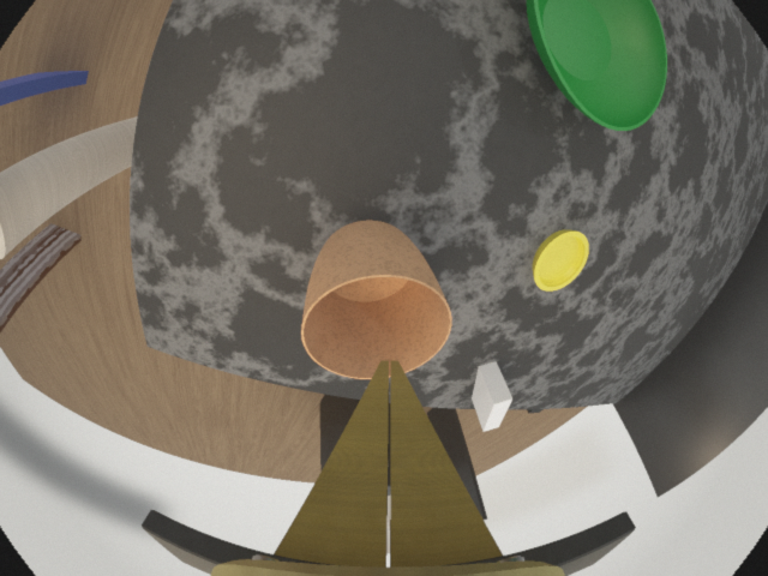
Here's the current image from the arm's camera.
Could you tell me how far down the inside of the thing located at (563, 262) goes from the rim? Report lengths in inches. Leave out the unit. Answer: 0.3
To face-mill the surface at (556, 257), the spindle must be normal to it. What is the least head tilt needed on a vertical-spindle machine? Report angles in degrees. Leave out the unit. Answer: 0
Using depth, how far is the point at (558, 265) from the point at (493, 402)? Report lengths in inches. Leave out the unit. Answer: 5.8
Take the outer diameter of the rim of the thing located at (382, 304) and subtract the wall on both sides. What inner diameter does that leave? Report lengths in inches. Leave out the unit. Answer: 2.9
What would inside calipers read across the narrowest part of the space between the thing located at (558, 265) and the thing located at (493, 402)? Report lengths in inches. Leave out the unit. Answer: 4.2
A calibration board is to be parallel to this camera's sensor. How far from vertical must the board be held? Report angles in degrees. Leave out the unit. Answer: 51
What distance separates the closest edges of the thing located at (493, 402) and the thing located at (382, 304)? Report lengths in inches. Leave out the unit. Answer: 5.7
